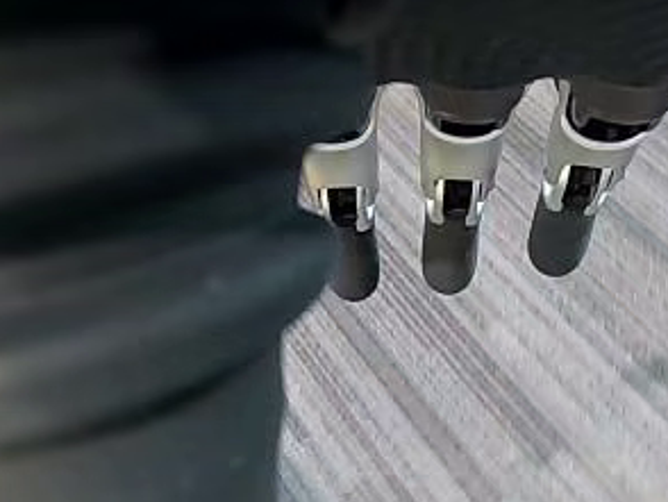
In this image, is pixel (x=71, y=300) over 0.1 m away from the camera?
no
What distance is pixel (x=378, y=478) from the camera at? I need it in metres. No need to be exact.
0.63
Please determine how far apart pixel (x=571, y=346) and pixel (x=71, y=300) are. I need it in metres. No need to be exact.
0.58
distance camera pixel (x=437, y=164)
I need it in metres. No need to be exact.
0.15
